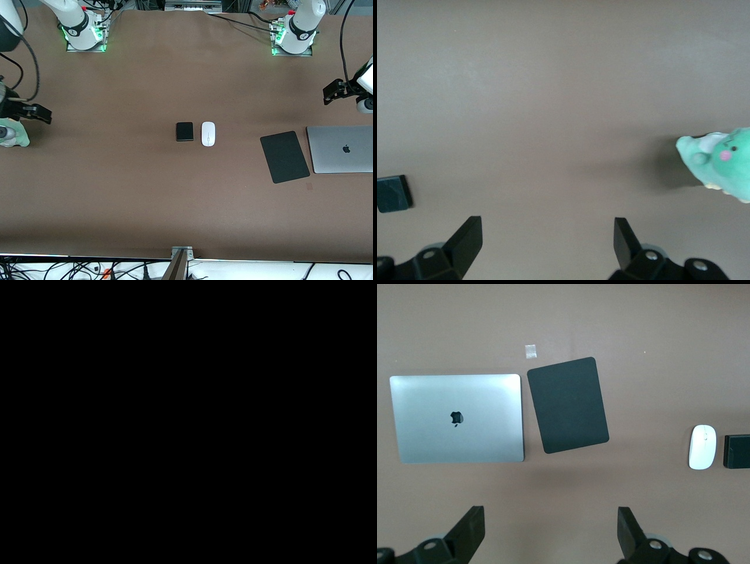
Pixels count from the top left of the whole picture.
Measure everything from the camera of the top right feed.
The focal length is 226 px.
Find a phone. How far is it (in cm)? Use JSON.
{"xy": [393, 194], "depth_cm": 52.9}
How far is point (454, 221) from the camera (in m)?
0.560
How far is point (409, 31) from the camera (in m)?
0.471
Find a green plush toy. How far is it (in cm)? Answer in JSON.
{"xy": [721, 164], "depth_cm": 38.1}
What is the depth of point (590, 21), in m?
0.468
